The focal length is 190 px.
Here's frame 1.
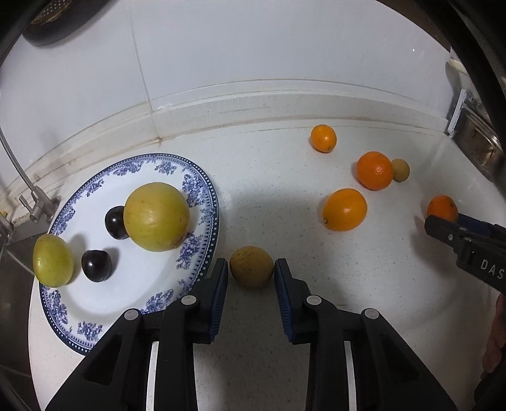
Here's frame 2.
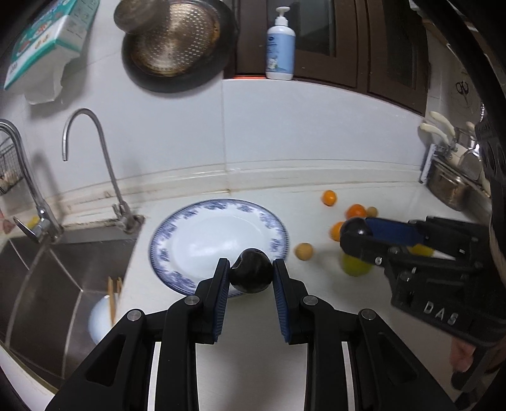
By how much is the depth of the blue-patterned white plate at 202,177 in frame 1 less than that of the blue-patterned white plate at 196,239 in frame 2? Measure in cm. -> 13.7 cm
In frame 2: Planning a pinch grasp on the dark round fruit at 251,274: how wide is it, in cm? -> 2.5 cm
